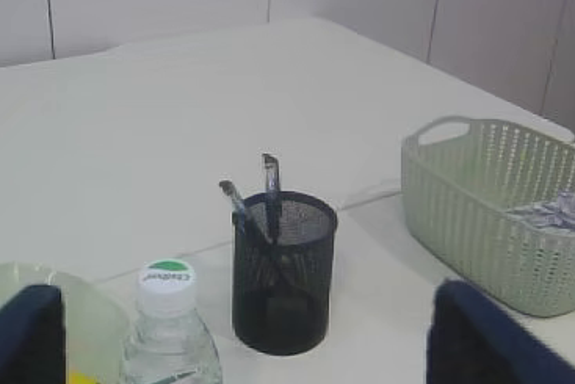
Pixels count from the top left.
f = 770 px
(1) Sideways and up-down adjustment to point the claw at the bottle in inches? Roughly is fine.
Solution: left by 1 in / down by 7 in
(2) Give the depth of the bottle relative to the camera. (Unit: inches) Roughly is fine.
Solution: 16 in
